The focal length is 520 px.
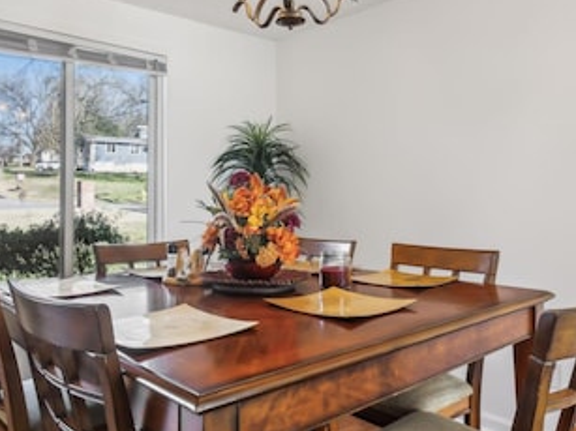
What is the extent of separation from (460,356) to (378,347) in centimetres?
36

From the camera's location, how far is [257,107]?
3.88 metres

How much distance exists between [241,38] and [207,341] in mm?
3099

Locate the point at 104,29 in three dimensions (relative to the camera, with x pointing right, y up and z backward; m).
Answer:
(-1.12, 1.13, -3.05)

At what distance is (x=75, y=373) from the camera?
996mm

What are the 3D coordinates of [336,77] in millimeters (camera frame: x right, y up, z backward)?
(328, 952, -3562)

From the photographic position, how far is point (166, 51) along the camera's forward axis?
337 cm

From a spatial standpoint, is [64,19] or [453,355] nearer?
[453,355]

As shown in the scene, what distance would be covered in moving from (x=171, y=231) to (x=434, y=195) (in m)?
1.70

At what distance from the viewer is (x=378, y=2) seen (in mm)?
3230

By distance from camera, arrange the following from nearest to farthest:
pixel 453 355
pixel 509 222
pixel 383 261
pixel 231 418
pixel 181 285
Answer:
pixel 231 418, pixel 453 355, pixel 181 285, pixel 509 222, pixel 383 261

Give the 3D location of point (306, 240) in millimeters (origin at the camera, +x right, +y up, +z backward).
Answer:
(87, -124, -2560)

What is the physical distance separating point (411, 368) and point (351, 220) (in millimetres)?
2282

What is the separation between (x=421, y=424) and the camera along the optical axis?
4.75ft

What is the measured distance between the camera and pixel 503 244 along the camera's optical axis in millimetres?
2735

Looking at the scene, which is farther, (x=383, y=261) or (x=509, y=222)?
(x=383, y=261)

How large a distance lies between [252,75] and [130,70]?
3.15 ft

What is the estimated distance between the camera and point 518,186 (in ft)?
8.78

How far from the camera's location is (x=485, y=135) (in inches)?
110

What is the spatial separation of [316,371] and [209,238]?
2.60 feet

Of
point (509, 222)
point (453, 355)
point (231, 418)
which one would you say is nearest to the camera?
point (231, 418)

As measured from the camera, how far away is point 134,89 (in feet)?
11.0

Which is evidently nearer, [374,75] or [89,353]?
[89,353]
